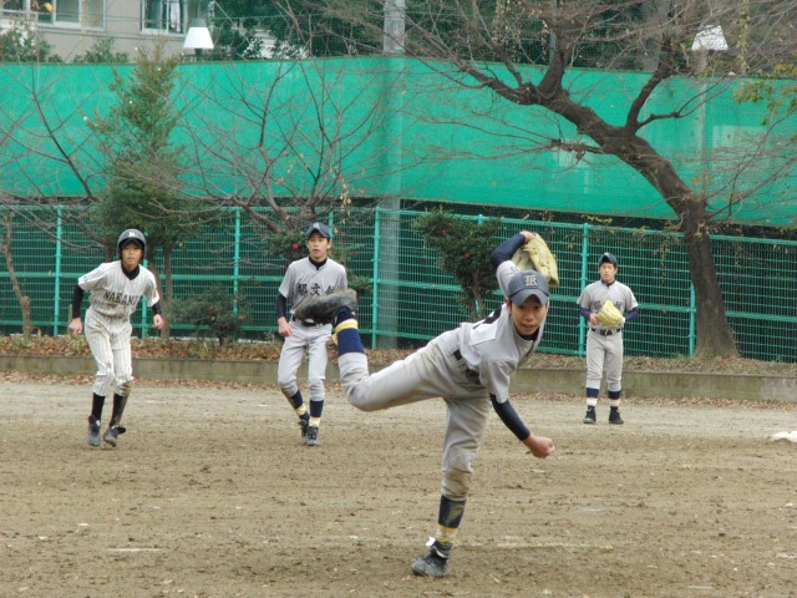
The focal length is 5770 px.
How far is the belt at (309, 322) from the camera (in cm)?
4395.0
